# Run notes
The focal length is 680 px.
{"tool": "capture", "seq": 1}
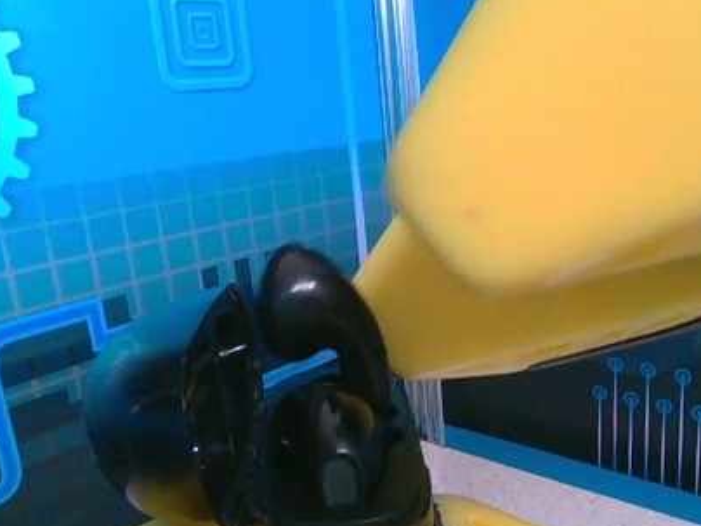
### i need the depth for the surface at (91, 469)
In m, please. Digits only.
0.629

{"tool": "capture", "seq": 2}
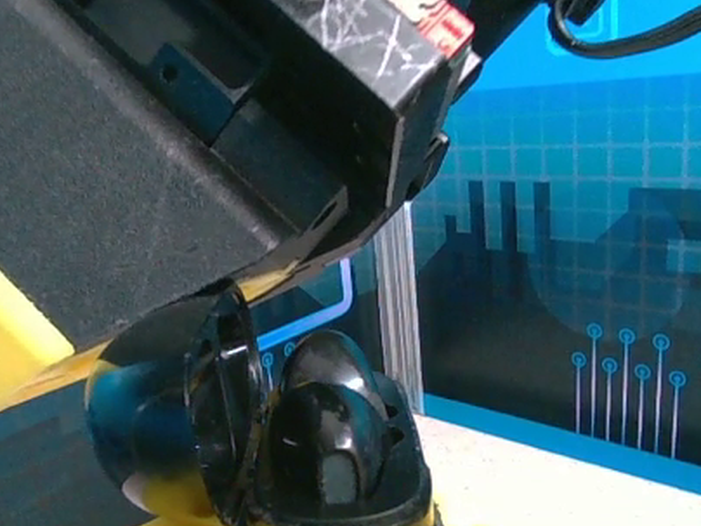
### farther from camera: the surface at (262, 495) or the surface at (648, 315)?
surface at (648, 315)

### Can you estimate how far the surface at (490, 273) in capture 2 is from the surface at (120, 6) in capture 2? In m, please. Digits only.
0.781

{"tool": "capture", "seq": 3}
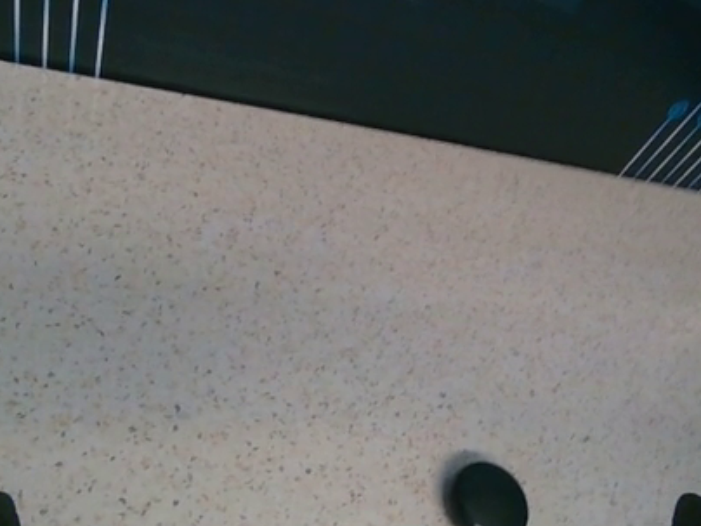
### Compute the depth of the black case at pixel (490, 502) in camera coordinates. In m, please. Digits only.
0.377

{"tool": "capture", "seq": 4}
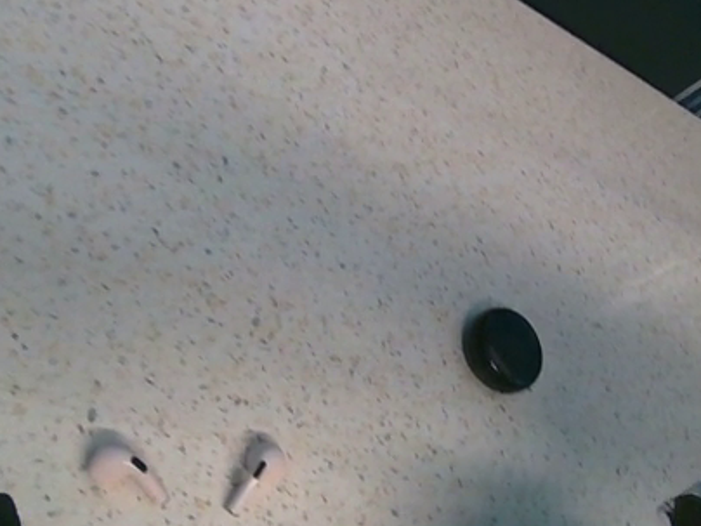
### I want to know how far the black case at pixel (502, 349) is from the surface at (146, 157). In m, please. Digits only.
0.209

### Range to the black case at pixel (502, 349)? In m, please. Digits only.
0.368

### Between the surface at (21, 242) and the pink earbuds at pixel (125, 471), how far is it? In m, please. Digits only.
0.100

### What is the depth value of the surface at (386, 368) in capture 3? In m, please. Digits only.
0.433

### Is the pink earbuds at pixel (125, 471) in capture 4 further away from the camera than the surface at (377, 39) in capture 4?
no

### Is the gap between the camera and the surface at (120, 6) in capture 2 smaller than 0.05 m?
no

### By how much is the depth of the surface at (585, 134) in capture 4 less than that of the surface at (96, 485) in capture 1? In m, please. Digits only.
0.084

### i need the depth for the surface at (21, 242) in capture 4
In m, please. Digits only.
0.266

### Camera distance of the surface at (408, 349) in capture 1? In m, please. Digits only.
0.090

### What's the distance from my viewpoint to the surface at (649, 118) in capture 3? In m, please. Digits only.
0.637

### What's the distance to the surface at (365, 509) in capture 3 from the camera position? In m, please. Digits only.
0.368

